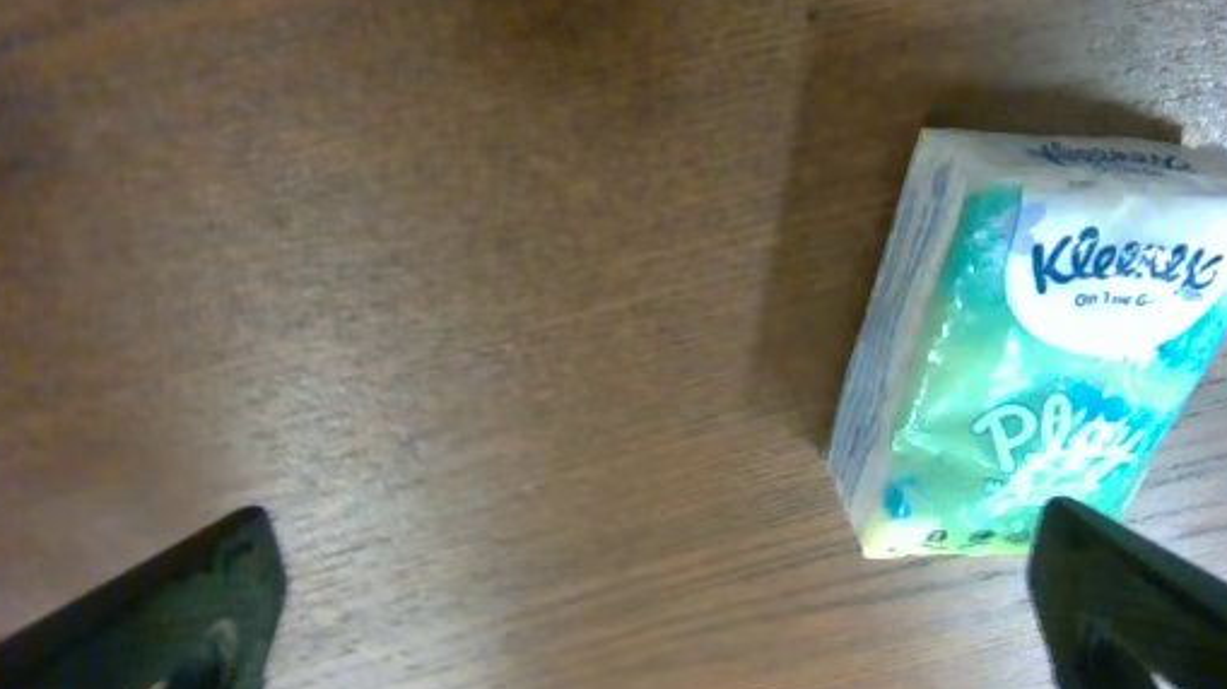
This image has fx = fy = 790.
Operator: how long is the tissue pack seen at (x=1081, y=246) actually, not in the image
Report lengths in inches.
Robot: Around 2.9 inches
